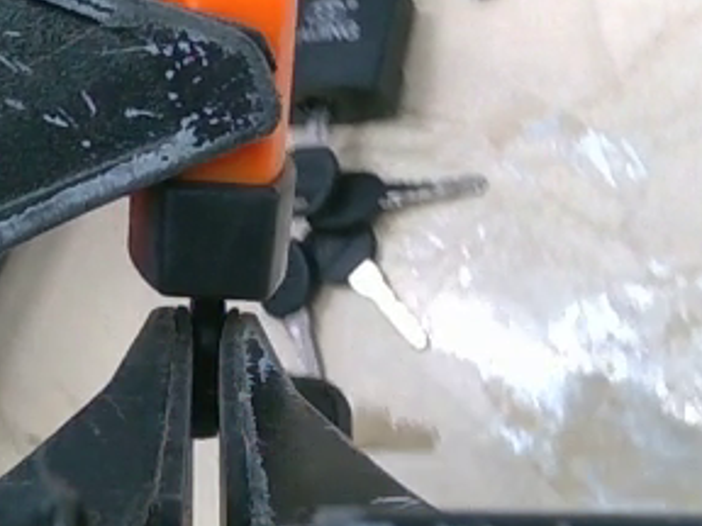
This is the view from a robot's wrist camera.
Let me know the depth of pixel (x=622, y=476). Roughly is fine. about 28 centimeters
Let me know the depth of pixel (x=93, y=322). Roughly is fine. about 40 centimeters
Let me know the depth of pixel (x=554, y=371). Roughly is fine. about 30 centimeters
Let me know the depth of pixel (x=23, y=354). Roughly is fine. about 41 centimeters
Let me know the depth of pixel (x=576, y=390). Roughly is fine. about 29 centimeters
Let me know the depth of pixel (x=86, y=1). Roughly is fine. about 11 centimeters
